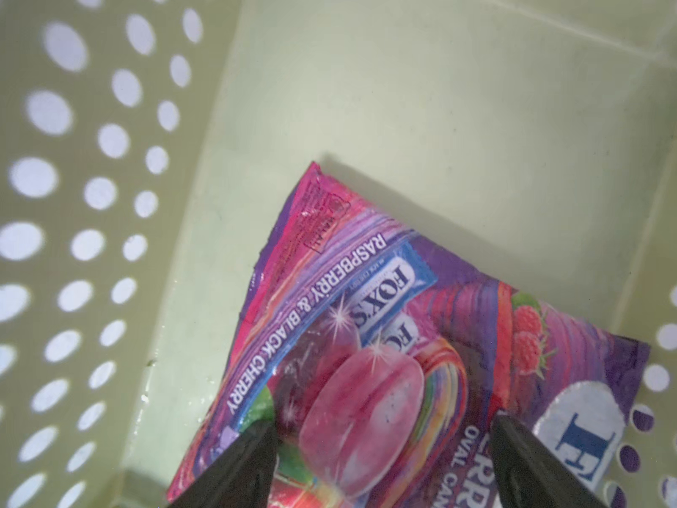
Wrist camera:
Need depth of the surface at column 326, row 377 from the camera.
That's 10.0 cm.

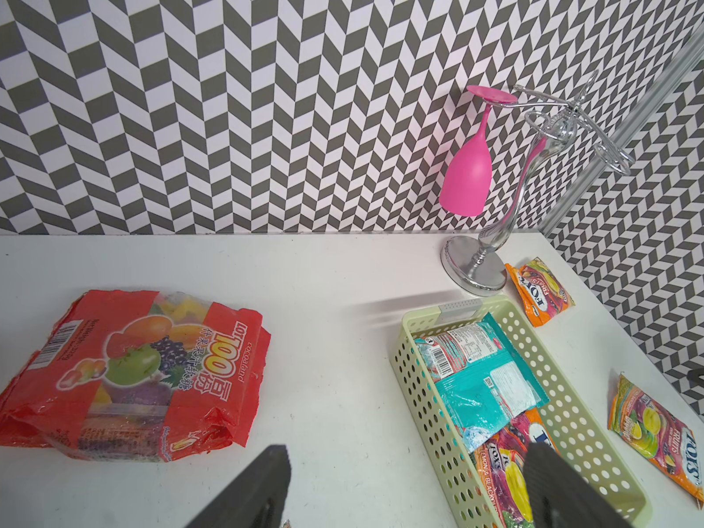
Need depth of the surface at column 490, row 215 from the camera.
That's 71.5 cm.

